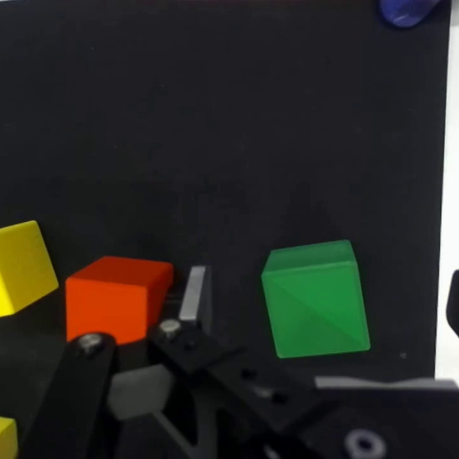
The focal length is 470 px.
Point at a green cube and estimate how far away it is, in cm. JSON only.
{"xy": [313, 291], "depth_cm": 23.8}
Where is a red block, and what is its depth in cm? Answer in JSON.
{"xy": [117, 289], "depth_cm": 25.8}
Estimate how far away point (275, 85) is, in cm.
27.3
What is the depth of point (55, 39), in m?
0.286
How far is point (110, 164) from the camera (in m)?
0.299
